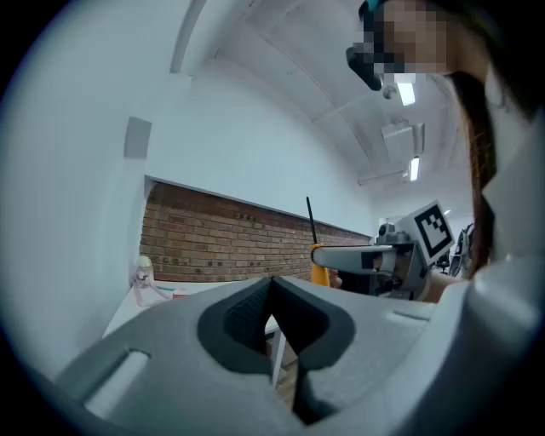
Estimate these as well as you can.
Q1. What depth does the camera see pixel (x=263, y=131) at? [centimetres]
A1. 117.3 cm from the camera.

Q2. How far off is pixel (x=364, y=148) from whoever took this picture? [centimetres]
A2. About 230.1 cm from the camera.

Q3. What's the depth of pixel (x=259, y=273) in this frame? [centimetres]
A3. Close to 118.1 cm.

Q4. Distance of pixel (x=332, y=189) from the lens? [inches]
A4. Around 79.5 in.

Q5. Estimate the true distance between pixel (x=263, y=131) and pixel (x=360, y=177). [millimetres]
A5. I get 3490 mm.

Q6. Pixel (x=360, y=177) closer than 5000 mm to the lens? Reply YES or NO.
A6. YES.

